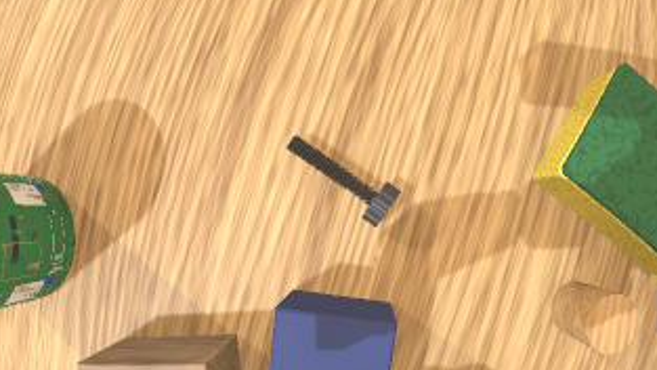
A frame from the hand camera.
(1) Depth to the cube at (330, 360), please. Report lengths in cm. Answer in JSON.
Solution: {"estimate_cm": 16.0}
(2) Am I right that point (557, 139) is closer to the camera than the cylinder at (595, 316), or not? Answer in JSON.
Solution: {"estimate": false}
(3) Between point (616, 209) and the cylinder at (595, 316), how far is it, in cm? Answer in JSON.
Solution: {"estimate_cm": 4.5}
